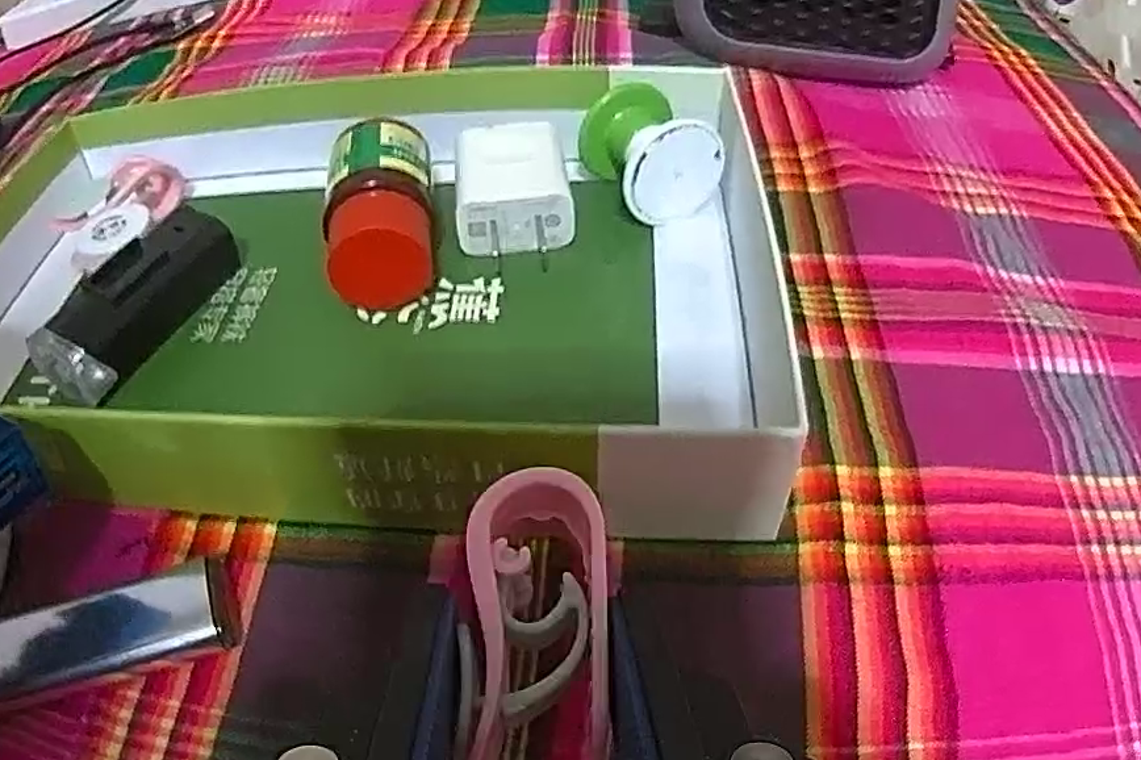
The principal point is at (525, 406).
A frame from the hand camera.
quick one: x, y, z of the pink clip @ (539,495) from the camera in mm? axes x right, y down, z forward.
[3, 14, 126]

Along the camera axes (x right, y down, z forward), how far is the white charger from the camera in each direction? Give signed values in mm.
[-3, -60, 217]

